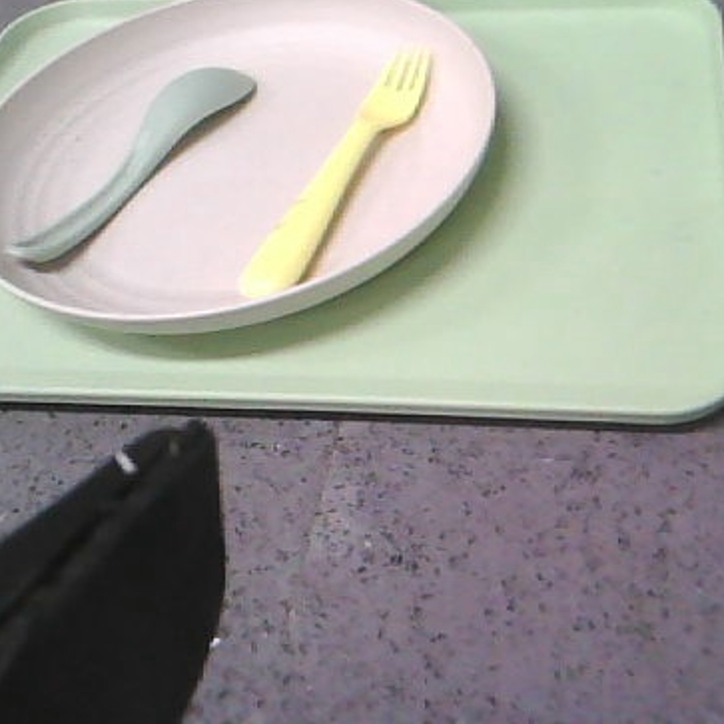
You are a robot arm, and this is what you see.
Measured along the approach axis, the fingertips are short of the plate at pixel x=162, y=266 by 26.2 cm.
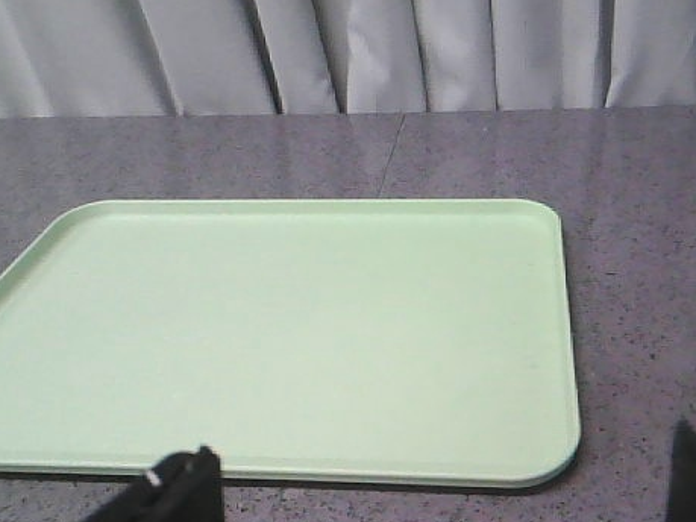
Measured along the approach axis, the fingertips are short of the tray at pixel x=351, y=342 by 30.1 cm.
